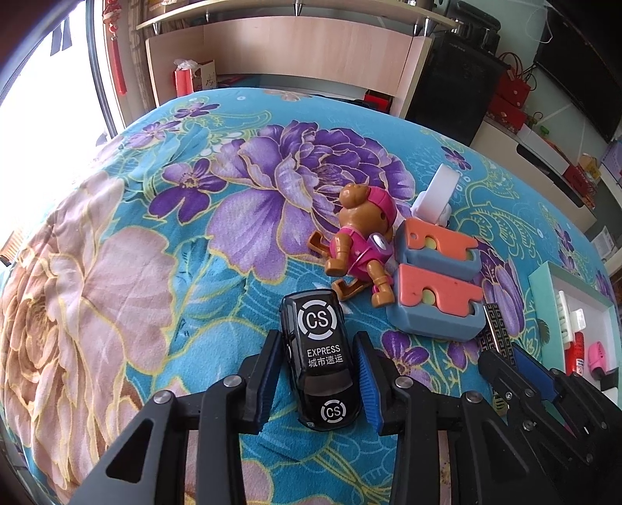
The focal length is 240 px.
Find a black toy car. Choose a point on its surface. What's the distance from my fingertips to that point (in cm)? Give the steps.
Where the fingertips would meet: at (315, 336), depth ≈ 13.1 cm
Black toy car: at (325, 374), depth ≈ 9.7 cm
Ahead = object depth - fingertip depth = 9.7 - 13.1 = -3.4 cm
Right of the fingertips ≈ 0.4 cm
Down from the fingertips ≈ 0.9 cm
Straight-line distance = √(ahead² + right² + down²) = √((-3.4)² + 0.4² + 0.9²) = 3.5 cm
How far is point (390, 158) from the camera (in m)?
0.23
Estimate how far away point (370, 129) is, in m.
0.26
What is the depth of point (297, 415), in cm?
10.3
